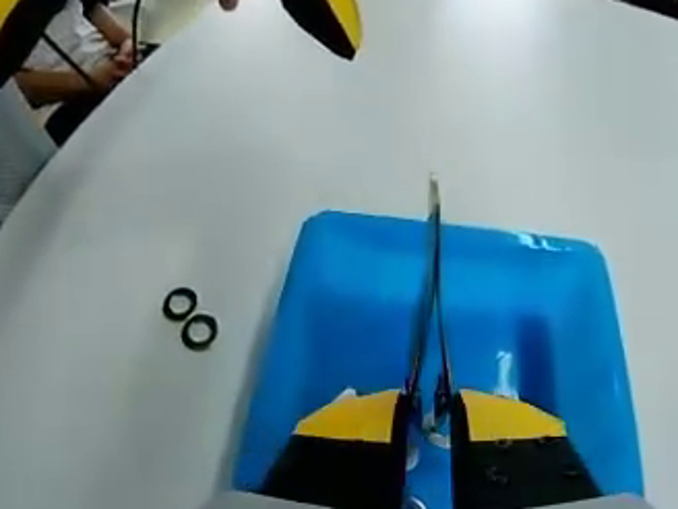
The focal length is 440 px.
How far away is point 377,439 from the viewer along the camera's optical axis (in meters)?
0.088

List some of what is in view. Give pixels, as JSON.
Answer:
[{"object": "tweezers", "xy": [430, 292]}]

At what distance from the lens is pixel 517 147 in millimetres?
280

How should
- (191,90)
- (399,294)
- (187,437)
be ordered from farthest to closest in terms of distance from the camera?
(191,90)
(399,294)
(187,437)

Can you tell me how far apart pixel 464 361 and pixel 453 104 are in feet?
0.691

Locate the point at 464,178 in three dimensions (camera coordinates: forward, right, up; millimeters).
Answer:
(260, 77, 47)

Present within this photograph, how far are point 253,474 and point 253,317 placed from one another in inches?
3.74

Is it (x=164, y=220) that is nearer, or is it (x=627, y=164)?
(x=164, y=220)

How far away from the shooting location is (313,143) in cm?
28.5

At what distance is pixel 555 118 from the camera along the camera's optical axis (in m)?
0.302

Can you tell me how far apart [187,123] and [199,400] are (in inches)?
8.25

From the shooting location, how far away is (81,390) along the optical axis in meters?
0.180

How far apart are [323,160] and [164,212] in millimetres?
106

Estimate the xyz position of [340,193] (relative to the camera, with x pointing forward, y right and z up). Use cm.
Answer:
(25.6, 0.0, 3.6)

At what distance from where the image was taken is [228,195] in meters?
0.258

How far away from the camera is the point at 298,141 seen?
0.288 meters

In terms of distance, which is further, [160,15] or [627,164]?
[160,15]

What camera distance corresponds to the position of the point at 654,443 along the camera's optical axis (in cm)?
14.8
